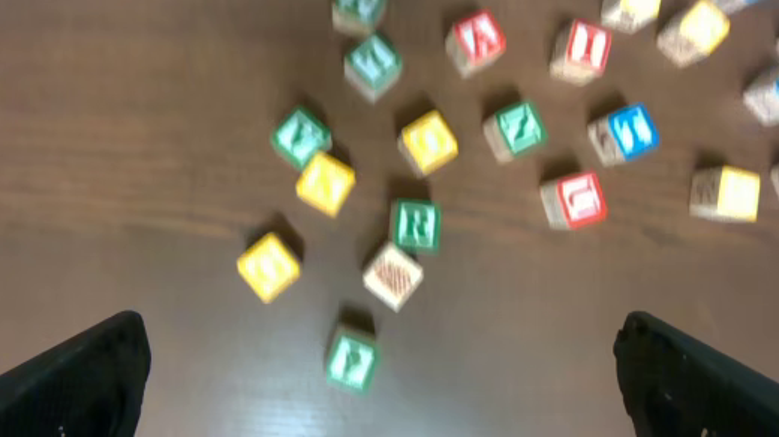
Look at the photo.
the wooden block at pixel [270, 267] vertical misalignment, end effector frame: down 12.3 centimetres
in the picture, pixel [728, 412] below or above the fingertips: below
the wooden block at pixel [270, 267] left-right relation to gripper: left
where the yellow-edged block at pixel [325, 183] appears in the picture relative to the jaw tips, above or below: above
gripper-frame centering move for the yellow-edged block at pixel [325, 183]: left 3.4 centimetres / down 7.9 centimetres
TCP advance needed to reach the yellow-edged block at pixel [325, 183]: 21.4 centimetres
